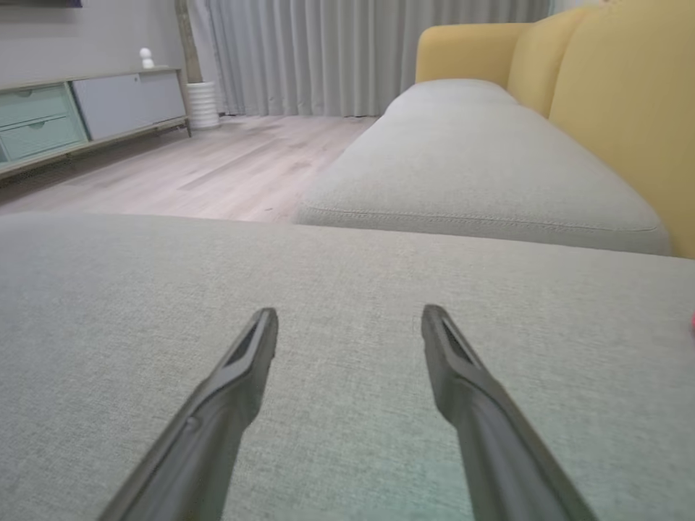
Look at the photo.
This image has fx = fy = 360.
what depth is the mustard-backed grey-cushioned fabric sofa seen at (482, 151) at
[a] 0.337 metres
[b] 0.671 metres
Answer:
b
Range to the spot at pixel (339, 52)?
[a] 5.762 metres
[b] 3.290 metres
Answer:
b
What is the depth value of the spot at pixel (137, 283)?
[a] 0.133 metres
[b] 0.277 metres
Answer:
b
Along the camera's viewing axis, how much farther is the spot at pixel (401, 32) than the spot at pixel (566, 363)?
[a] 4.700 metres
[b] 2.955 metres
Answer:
b
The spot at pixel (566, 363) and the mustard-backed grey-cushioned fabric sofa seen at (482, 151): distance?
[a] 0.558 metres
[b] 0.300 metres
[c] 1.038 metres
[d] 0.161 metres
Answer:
a
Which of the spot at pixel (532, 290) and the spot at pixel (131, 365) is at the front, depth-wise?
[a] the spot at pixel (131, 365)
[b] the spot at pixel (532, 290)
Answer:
a
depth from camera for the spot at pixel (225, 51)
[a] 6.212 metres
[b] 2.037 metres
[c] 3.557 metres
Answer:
c
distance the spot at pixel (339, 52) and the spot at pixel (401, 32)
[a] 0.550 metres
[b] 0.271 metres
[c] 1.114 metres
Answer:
a
